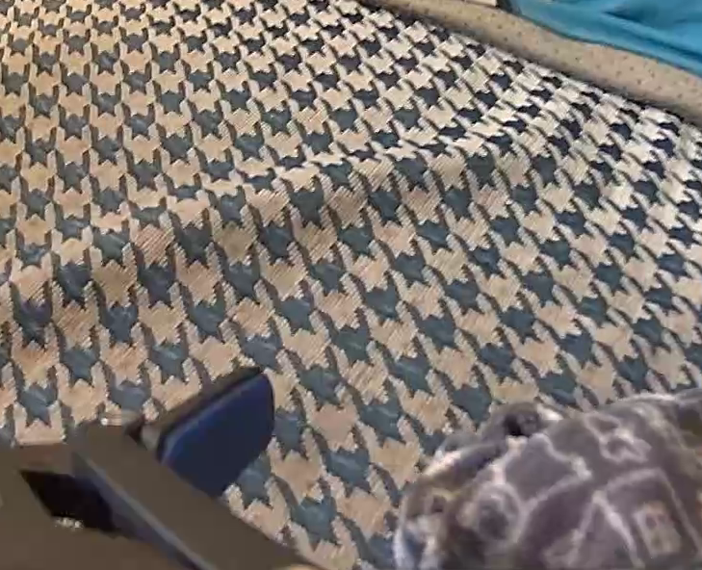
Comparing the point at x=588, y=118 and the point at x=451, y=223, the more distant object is the point at x=588, y=118.
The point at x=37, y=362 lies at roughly 0.242 meters from the camera.
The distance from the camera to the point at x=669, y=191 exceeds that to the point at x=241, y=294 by 0.062 meters.
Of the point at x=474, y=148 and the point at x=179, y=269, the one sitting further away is the point at x=474, y=148.
